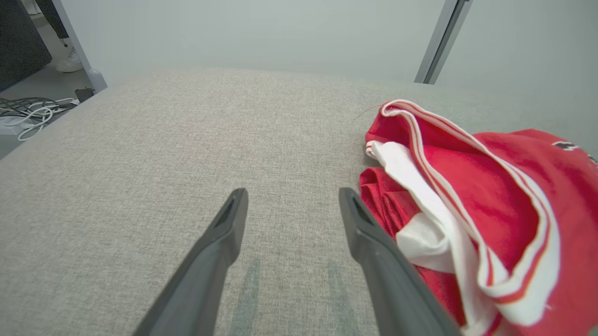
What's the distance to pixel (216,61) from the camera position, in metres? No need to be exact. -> The depth is 0.62 m.
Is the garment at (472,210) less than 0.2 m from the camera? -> Yep
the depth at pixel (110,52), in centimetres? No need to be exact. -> I'd say 61 cm.
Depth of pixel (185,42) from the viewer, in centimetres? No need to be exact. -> Estimated at 59 cm.
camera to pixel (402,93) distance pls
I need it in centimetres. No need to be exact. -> The camera is 33 cm from pixel (402,93).
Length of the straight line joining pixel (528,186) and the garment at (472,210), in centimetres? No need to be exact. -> They're about 4 cm apart.
